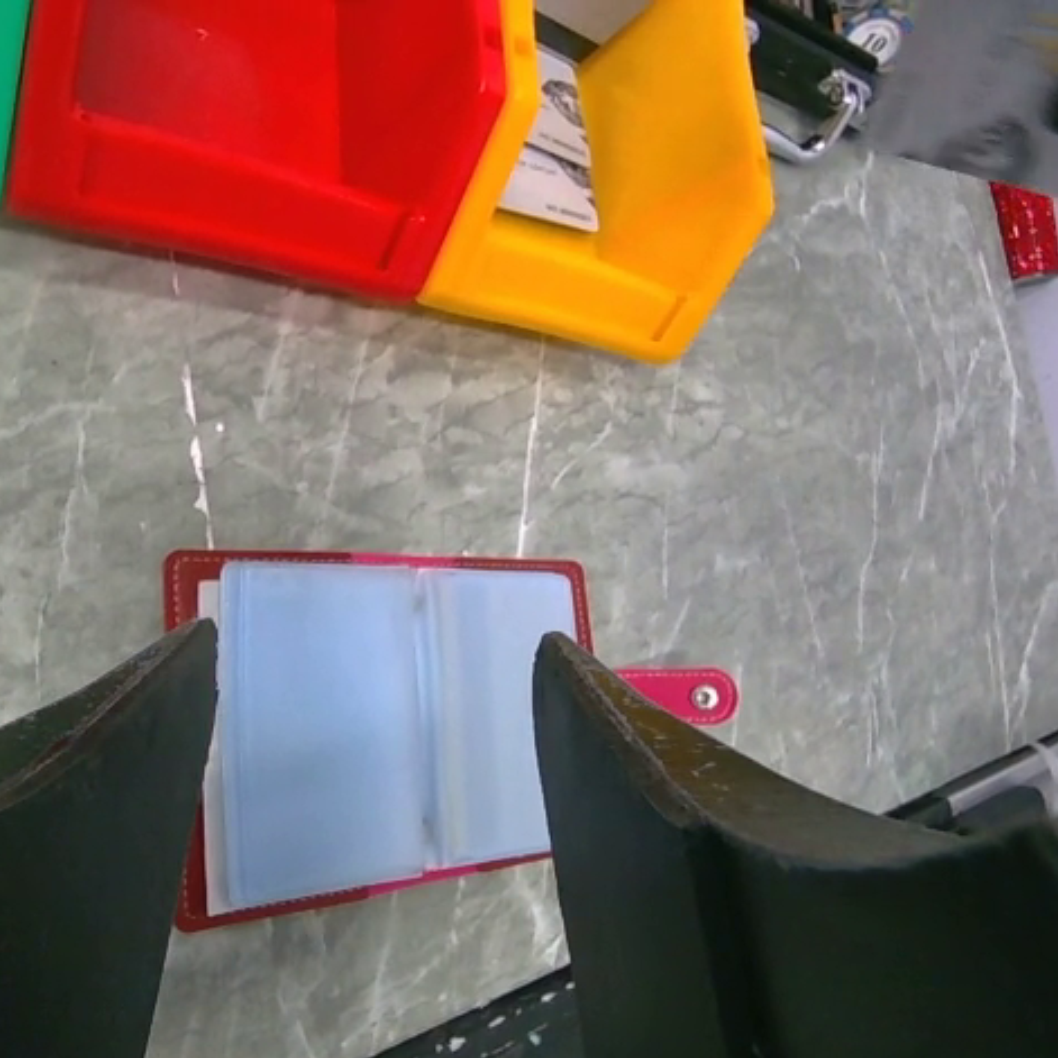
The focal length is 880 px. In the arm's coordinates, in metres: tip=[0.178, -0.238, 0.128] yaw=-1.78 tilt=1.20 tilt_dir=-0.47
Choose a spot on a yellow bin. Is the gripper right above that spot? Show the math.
Yellow bin: pixel (668, 95)
Spot straight below the gripper: (149, 687)
Offset right in the image ≈ 0.162 m
Offset up in the image ≈ 0.232 m
Image right, in the arm's axes = (cos(yaw), sin(yaw)) = (cos(-1.78), sin(-1.78)) = (-0.208, -0.978)
Image up, in the arm's axes = (-sin(yaw), cos(yaw)) = (0.978, -0.208)
Move = offset right × image right + offset up × image up = 0.162 × (-0.208, -0.978) + 0.232 × (0.978, -0.208) = (0.193, -0.207) m
New position = tip + move = (0.178, -0.238) + (0.193, -0.207) = (0.371, -0.445) m
Distance to move = √(0.193² + (-0.207)²) = 0.283 m
Lined up (within 0.02 m)? 0.283 ≥ 0.02, so no
